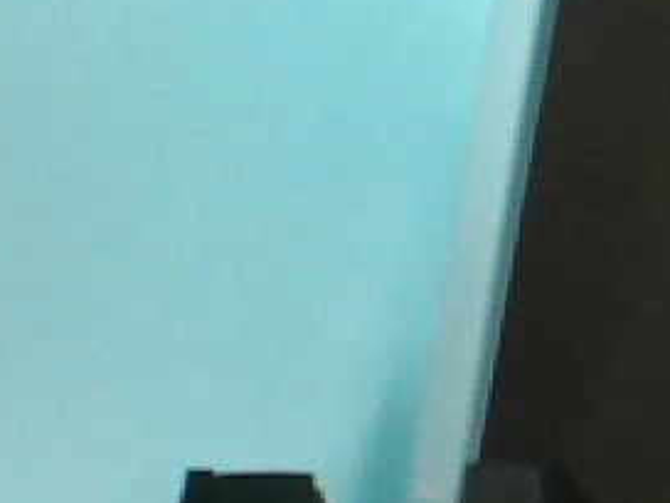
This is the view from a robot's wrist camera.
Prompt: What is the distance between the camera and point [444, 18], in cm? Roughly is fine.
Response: 21 cm

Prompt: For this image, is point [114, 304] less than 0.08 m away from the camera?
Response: no

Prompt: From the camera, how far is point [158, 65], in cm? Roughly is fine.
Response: 19 cm

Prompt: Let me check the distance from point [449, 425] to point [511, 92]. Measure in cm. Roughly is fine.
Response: 3 cm

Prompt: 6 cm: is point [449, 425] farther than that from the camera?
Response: yes

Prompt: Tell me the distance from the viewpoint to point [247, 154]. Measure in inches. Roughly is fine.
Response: 7 in

